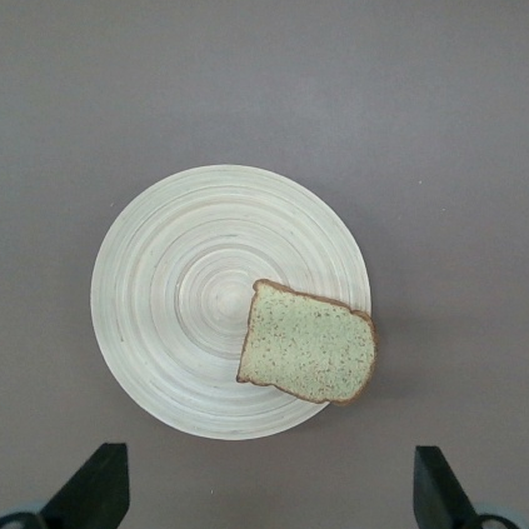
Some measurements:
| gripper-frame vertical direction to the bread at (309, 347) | down |
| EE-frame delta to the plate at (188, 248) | 11.7 cm to the left, 5.6 cm up, 37.4 cm forward |
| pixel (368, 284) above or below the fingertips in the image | above |
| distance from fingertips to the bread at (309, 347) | 34.7 cm |
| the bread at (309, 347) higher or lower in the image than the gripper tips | higher |
